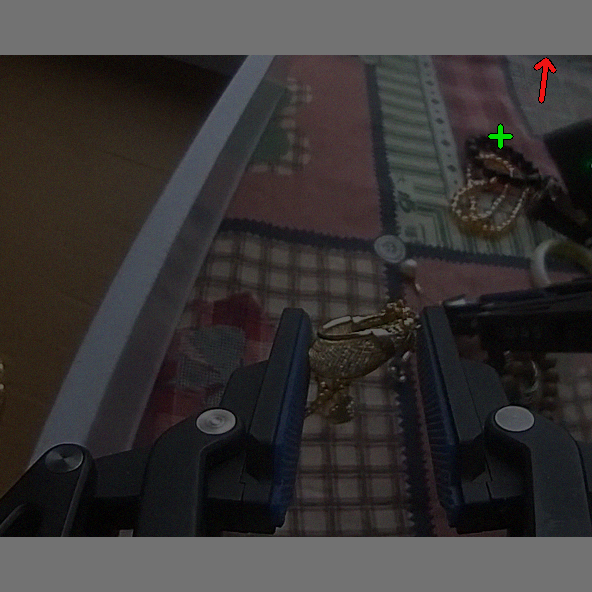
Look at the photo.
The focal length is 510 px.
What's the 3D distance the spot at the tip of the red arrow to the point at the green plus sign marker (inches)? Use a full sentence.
The spot at the tip of the red arrow and the point at the green plus sign marker are 9.3 inches apart.
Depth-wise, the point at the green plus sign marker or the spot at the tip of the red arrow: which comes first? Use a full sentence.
For the point at the green plus sign marker versus the spot at the tip of the red arrow, closer to the camera is the point at the green plus sign marker.
